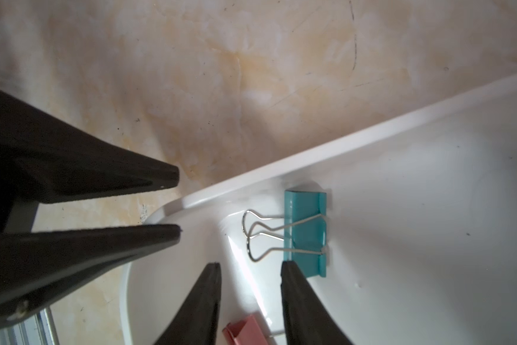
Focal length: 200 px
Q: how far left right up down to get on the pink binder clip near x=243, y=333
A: 0.4 cm left and 6.6 cm down
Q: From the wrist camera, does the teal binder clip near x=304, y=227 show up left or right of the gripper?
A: Right
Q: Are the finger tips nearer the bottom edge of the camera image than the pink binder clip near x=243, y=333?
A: No
